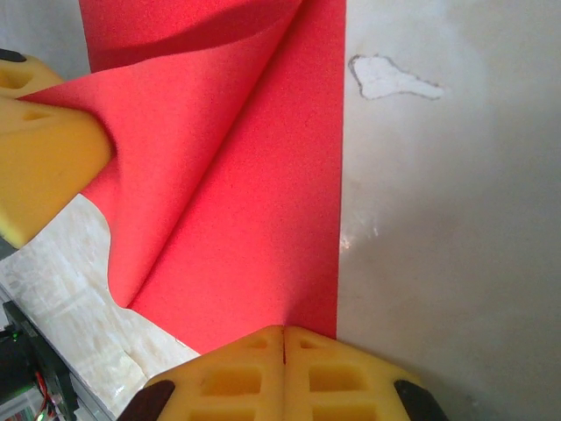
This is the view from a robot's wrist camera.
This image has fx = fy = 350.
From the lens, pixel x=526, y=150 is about 48 mm away.
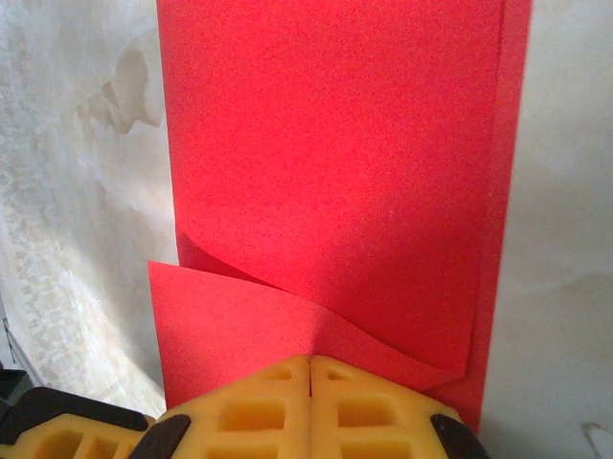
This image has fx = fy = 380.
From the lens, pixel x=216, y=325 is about 122 mm away.
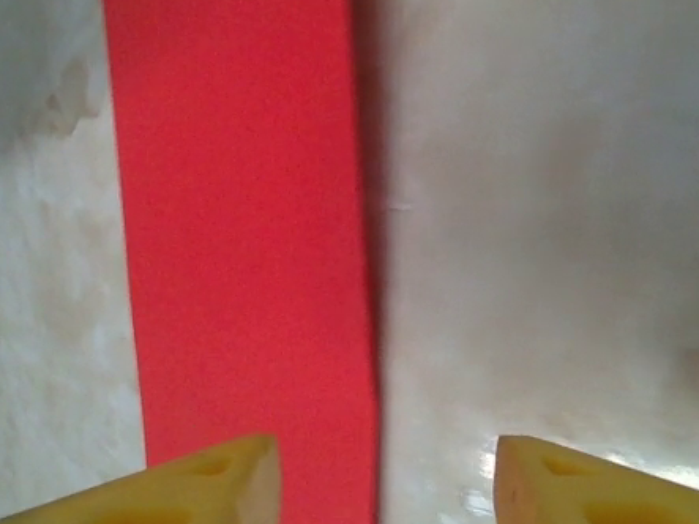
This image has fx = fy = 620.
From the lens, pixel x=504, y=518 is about 91 mm away.
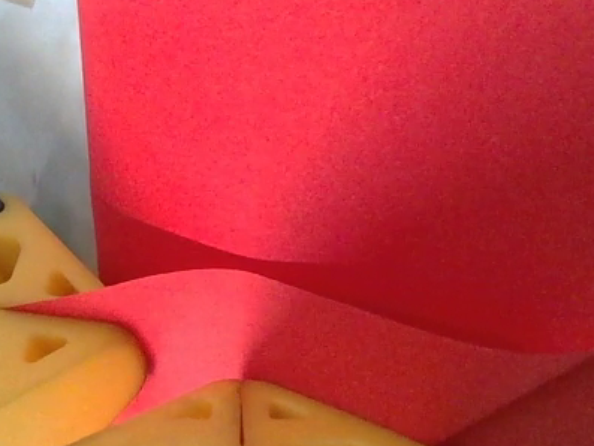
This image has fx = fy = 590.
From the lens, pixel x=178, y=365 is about 103 mm away.
